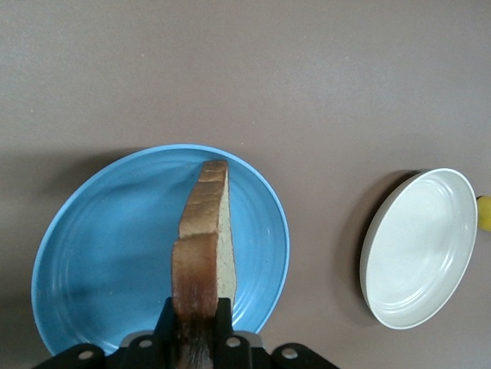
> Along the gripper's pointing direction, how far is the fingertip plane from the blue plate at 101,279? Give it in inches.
I'd say 3.1 in.
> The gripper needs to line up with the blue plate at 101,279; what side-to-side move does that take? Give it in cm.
For the blue plate at 101,279: 7.6 cm to the left.
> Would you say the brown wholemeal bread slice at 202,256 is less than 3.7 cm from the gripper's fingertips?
No.
